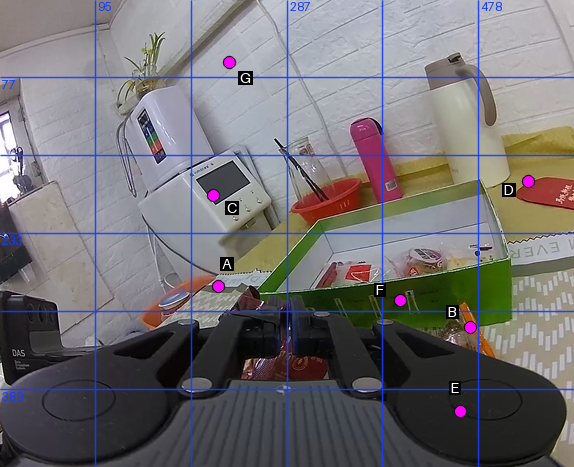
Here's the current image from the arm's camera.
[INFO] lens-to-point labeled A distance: 620 mm.
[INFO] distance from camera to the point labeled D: 387 mm.
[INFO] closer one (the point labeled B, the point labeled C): The point labeled B.
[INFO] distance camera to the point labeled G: 777 mm.
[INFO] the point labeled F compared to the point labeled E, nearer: The point labeled E.
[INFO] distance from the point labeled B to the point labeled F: 71 mm.
